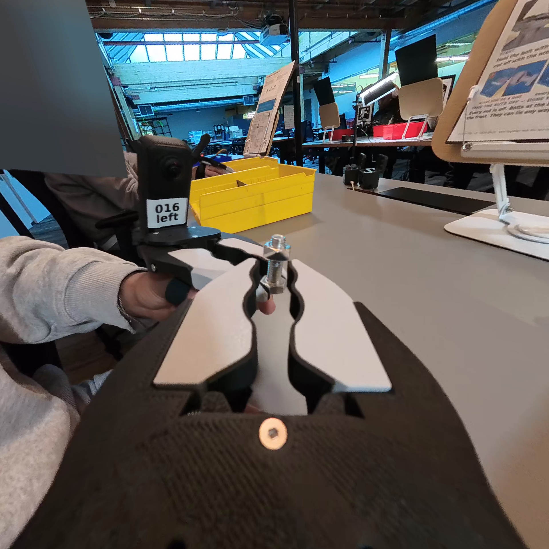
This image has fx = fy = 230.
Tell me how far into the scene the document stand @ [505, 89] sits, measured from the camera. Measure in cm. Just the number.
Answer: 31
How far into the scene is pixel [38, 390], counting from the camera? Measure in cm. Just the number.
Answer: 25
I need to know: is the nut @ [276, 252] over 6.4 centimeters from the camera? (yes/no)
Answer: yes
In terms of depth, which comes first from the camera: pixel [7, 430] or the bolt @ [274, 272]?
Answer: bolt @ [274, 272]
